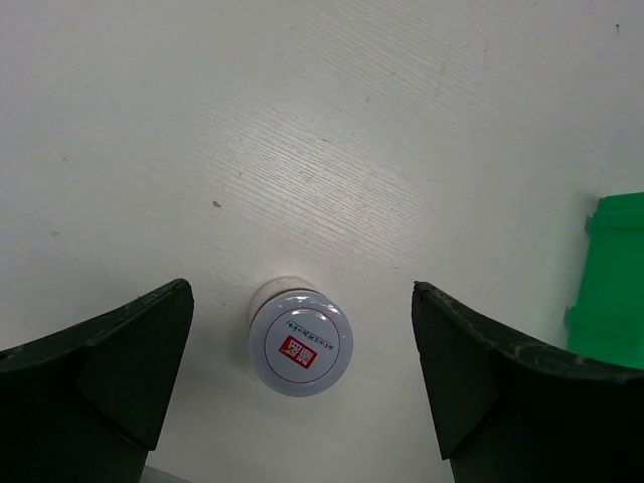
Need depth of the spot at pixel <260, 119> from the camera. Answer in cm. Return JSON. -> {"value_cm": 31.7}
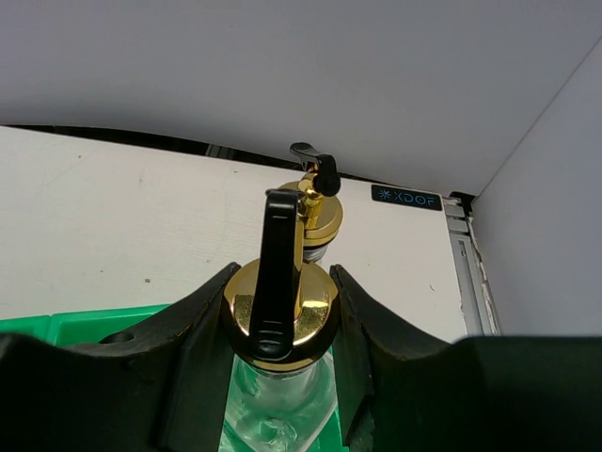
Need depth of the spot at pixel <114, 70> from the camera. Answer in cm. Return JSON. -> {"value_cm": 50.3}
